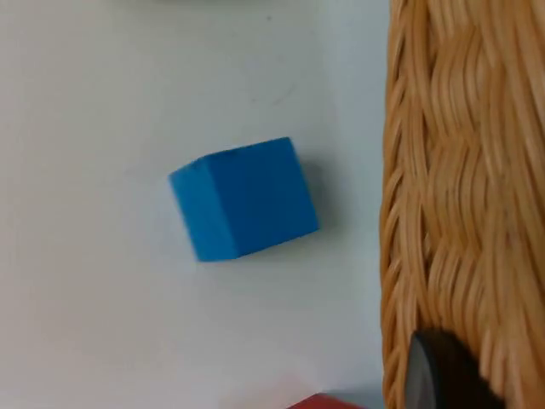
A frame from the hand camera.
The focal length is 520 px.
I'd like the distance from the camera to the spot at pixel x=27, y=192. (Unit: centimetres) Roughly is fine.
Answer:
25cm
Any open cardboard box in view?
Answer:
no
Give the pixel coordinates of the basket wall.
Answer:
x=464, y=187
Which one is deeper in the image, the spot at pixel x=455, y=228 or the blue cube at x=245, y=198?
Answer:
the blue cube at x=245, y=198
